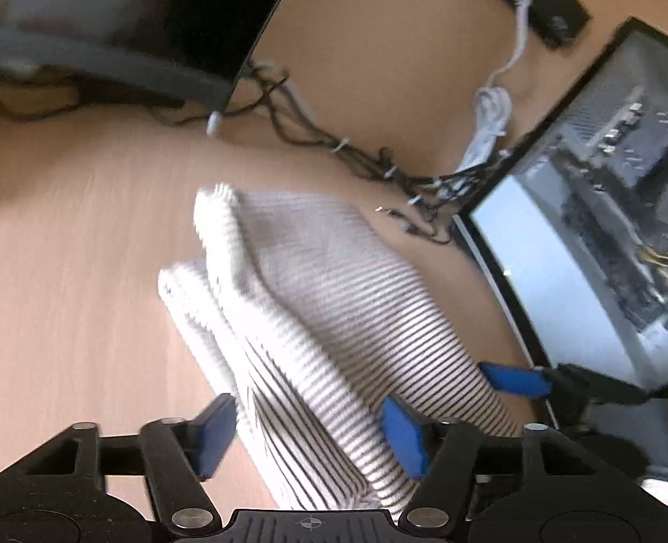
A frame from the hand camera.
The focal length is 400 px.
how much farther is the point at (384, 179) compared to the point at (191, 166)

About 18.9 cm

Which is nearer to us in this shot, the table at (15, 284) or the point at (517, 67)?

The table at (15, 284)

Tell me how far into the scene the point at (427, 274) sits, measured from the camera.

About 40.4 cm

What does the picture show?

A robot gripper with blue pads is positioned over a striped cloth on a light wood-coloured surface, with cables and electronic equipment behind it.

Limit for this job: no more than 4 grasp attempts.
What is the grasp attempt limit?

4 attempts

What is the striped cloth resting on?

The striped cloth is on a light wood-coloured tabletop.

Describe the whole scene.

A folded grey and white striped cloth lies on a light wood-coloured table, with black gripper parts and blue pads in the foreground. Bundled black and white cables run across the back. Part of a dark screen-like object is at the upper left, and a black-framed panel with a glossy surface stands on the right.

